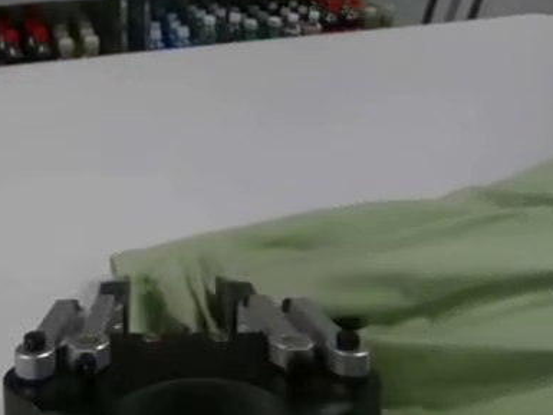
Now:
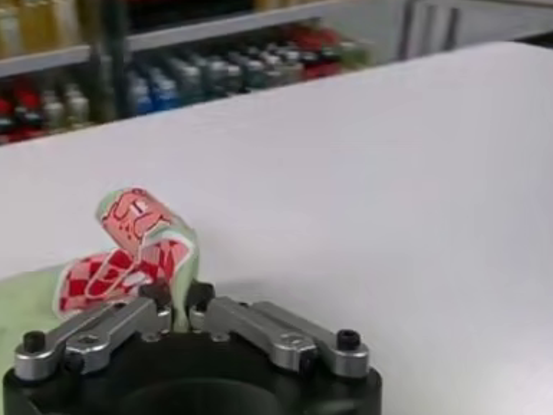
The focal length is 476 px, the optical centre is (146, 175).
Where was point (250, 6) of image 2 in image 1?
out of view
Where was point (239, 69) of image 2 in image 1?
[257, 24]
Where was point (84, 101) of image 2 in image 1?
[95, 39]
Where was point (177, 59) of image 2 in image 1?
[196, 7]
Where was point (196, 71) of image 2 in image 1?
[213, 20]
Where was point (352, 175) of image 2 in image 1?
[375, 128]
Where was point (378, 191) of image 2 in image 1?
[400, 145]
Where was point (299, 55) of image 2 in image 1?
[320, 15]
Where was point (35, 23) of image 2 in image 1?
out of view
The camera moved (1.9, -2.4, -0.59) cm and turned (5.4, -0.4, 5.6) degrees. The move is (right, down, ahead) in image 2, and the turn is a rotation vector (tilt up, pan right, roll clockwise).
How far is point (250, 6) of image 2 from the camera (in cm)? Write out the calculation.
Same point in image 1: out of view, so can't triangulate
Depth ≈ 141.1 cm
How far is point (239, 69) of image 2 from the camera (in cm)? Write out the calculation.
Same point in image 1: (257, 24)
Lens distortion: small
Without the rotation = (257, 24) rotated by (-5.4, 0.4, -5.6) degrees = (245, 62)
Parallax in y = 62 − 69 = -7 px, too small to triangulate
Depth ≈ 143.3 cm
